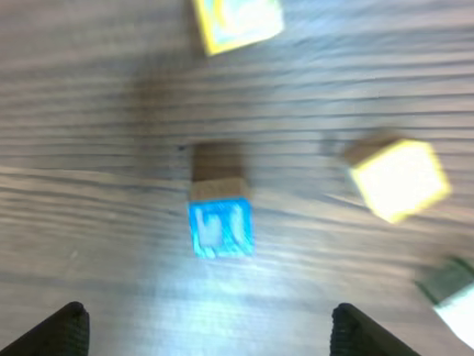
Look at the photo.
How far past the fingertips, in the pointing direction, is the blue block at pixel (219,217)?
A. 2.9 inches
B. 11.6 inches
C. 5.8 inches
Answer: A
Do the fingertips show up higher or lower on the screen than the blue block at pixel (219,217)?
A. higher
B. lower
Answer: B
